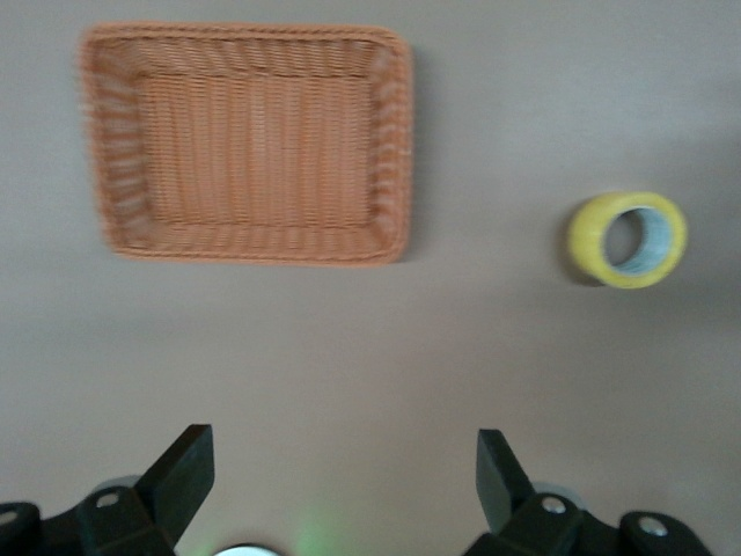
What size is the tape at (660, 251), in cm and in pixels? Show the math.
Real span ≈ 11.0 cm
Edges: (627, 192), (627, 287)
Span in pixels = 287 − 192 = 95 px
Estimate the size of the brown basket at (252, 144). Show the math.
Real span ≈ 34.1 cm
Edges: (92, 140), (410, 147)
Span in pixels = √((410 − 92)² + (147 − 140)²) = 318 px
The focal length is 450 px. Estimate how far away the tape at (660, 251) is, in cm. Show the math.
Distance = focal length × real span ÷ span in pixels = 450 × 11.0 ÷ 95 = 52.1 cm
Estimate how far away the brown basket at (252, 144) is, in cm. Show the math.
Distance = focal length × real span ÷ span in pixels = 450 × 34.1 ÷ 318 = 48.3 cm
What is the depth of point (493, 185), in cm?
54.1
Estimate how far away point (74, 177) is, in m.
0.547
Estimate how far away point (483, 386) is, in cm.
60.1
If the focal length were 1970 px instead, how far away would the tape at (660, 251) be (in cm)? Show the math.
Distance = focal length × real span ÷ span in pixels = 1970 × 11.0 ÷ 95 = 228.1 cm
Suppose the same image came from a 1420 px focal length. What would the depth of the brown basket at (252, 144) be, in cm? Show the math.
Distance = focal length × real span ÷ span in pixels = 1420 × 34.1 ÷ 318 = 152.3 cm
